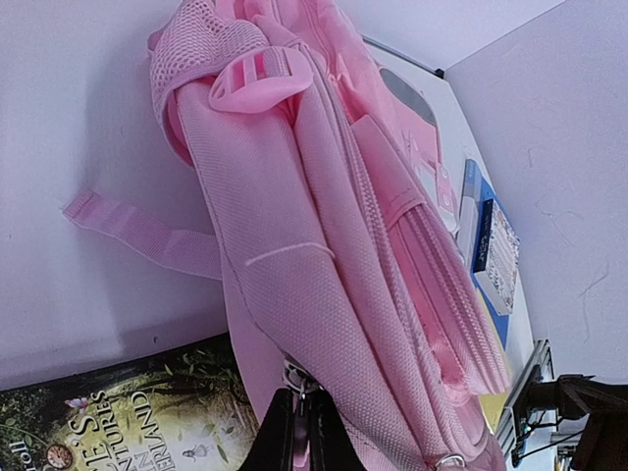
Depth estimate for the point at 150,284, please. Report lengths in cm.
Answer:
The depth is 21.3cm.
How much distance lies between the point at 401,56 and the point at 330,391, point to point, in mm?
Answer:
About 739mm apart.
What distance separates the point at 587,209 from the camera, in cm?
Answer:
Looks like 56.2cm.
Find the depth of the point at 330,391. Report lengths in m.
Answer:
Estimated at 0.081m.
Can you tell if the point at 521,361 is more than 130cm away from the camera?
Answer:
no
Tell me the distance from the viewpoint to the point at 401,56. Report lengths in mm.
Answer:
It's roughly 650mm from the lens.
